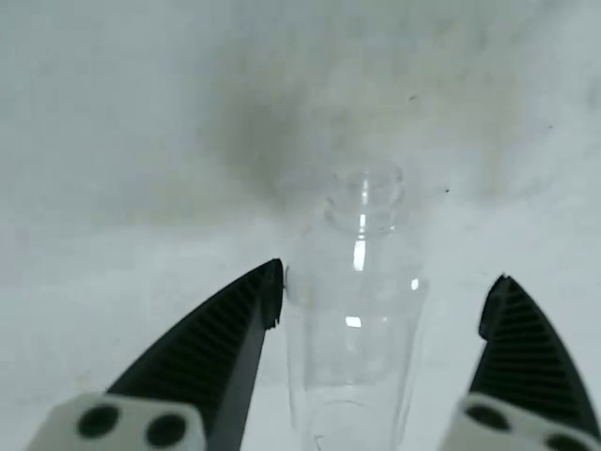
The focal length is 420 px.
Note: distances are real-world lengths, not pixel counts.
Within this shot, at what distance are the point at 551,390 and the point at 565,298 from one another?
12.3 cm

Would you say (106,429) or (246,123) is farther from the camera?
(246,123)

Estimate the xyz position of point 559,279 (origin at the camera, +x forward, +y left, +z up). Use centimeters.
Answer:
(18.1, -10.7, -2.3)

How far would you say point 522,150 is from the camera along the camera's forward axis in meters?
0.150

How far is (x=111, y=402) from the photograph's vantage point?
0.077m

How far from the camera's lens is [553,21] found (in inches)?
4.99

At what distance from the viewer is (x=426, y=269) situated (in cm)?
17.6

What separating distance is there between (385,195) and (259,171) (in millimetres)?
47

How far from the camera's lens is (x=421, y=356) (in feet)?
0.661

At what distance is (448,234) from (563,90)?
0.062 m

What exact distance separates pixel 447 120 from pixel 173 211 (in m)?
0.104

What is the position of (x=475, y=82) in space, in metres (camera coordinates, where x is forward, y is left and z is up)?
(0.136, -0.053, 0.046)

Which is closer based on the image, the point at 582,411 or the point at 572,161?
the point at 582,411

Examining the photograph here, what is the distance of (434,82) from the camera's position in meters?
0.136

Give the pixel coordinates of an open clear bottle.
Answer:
[357, 310]

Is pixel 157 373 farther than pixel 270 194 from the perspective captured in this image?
No

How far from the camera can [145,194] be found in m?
0.156

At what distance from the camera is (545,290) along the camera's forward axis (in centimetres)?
18.5
